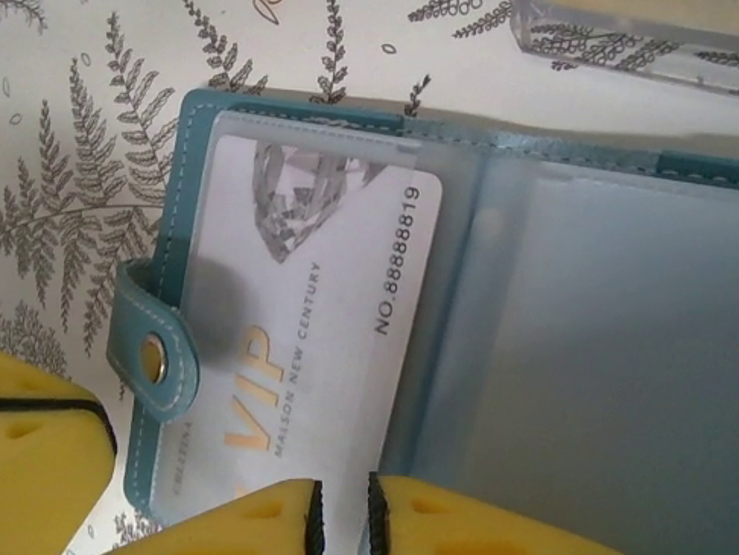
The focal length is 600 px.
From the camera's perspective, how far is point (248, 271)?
118 mm

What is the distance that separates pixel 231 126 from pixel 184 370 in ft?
0.16

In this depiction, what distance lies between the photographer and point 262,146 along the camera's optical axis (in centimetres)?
11.5

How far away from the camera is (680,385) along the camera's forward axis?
3.09 inches

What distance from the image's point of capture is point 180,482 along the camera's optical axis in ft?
0.44

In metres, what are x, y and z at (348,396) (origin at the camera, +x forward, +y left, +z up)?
(0.105, 0.004, -0.021)

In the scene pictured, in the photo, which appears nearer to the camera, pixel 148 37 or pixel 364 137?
pixel 364 137

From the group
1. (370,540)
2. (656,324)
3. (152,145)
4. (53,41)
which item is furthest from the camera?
(53,41)

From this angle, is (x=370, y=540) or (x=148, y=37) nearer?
(x=370, y=540)

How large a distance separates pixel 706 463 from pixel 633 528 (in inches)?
0.54

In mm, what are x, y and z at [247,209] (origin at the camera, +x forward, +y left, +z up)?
(118, 25, 14)

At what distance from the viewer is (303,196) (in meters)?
0.11

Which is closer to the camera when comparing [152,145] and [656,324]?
[656,324]

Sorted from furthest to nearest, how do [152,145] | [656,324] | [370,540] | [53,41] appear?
[53,41]
[152,145]
[370,540]
[656,324]

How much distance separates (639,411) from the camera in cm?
8.1

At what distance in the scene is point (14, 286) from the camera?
182 mm

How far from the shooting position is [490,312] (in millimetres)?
91

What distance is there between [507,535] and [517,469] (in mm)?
20

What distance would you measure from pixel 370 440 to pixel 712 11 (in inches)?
3.14

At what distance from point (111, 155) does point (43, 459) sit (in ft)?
0.28

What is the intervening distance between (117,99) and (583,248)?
4.98 inches

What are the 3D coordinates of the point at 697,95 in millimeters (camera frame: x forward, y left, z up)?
(87, -47, 26)

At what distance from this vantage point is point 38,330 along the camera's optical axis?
0.17 m
